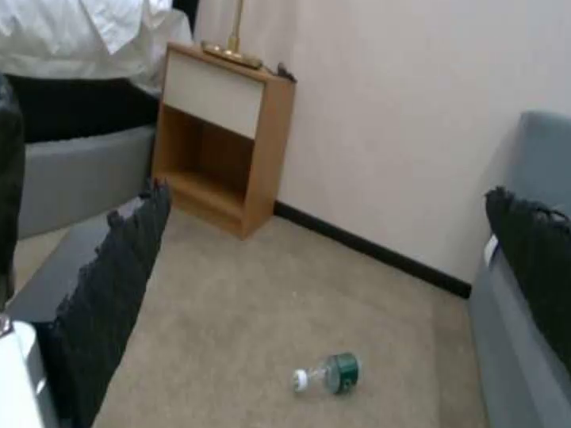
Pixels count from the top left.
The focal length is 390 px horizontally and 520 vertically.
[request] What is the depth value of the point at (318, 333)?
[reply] 105 cm
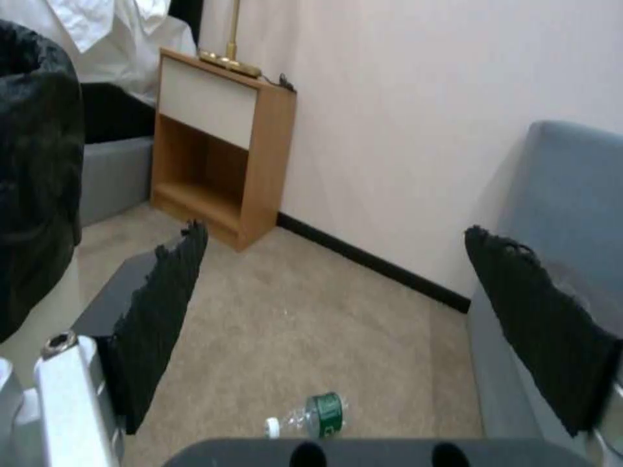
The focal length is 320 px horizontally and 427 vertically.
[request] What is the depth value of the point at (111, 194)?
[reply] 105 cm
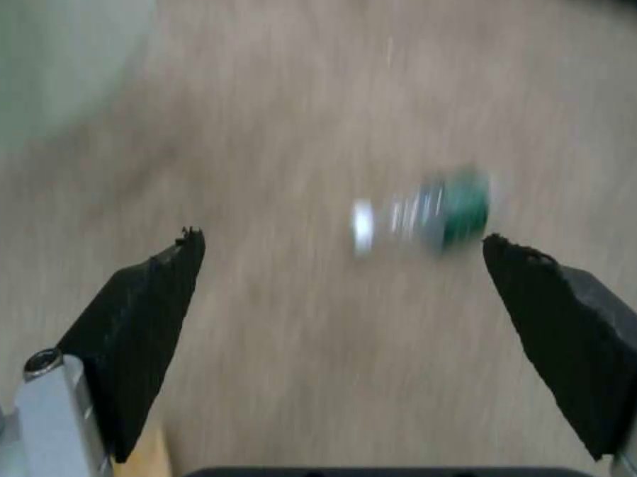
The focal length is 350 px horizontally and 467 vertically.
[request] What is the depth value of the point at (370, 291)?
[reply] 36 cm
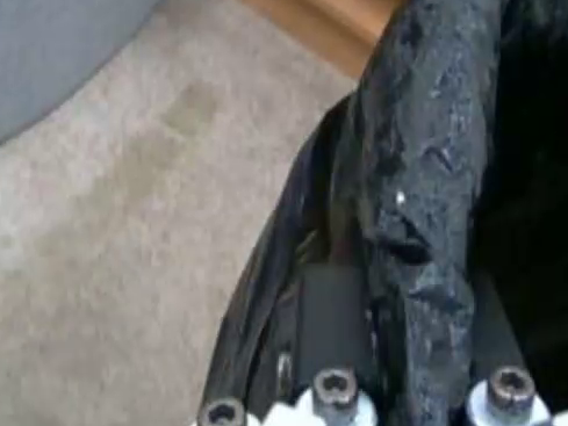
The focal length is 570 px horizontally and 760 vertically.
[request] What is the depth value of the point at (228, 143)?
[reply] 68 cm
